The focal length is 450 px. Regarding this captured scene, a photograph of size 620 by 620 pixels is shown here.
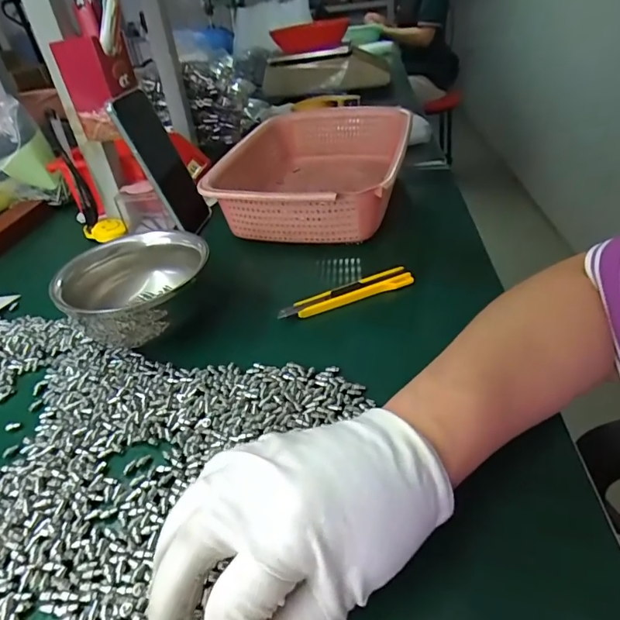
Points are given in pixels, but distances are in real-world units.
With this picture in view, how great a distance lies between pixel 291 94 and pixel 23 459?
118.0 centimetres

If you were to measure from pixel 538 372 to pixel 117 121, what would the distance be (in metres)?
0.45

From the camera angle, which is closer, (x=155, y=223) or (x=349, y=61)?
(x=155, y=223)

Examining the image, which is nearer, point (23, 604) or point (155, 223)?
point (23, 604)

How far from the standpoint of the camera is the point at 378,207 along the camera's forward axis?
1.488 feet

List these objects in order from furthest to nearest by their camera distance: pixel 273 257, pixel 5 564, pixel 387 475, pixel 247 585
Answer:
pixel 273 257 → pixel 5 564 → pixel 387 475 → pixel 247 585

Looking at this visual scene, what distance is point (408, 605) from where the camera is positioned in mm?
216

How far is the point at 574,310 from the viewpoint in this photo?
286mm

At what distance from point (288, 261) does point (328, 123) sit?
0.906 feet

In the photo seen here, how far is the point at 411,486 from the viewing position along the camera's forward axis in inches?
7.66

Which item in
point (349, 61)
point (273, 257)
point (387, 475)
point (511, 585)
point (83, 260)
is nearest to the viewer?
point (387, 475)

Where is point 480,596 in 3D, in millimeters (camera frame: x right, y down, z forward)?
(82, 138, 215)

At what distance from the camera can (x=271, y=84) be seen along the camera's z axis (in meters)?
1.19

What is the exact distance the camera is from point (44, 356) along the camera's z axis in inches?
15.27

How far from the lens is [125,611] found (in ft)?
0.71

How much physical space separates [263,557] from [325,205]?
34.4cm

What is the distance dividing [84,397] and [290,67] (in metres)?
1.03

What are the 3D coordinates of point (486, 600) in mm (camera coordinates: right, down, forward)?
(84, 139, 213)

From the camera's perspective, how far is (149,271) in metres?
0.41

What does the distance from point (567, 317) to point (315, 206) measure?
0.25 metres

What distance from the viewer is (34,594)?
0.752ft

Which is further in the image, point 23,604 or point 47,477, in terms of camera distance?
point 47,477

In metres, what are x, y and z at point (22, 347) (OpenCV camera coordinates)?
(-0.253, 0.033, 0.393)
